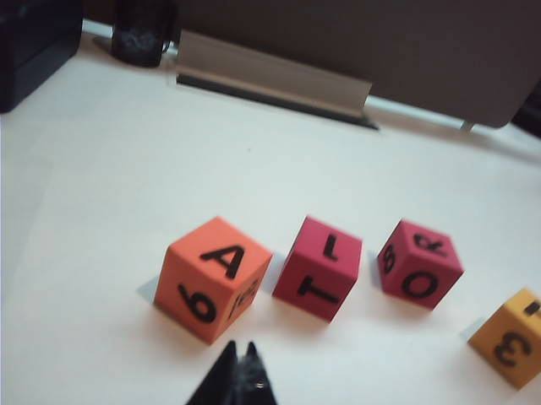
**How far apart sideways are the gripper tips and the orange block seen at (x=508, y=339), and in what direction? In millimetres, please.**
191 millimetres to the right

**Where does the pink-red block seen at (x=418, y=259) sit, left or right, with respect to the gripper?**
Right

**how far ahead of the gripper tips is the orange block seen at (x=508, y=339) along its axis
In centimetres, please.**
15.2 centimetres

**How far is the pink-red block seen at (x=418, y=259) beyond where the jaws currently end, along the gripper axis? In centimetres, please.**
19.6 centimetres

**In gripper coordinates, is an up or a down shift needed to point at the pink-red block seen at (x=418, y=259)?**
Down

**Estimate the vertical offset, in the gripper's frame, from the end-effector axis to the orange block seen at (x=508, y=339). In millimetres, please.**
163 millimetres down

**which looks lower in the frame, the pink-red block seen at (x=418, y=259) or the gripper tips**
The gripper tips

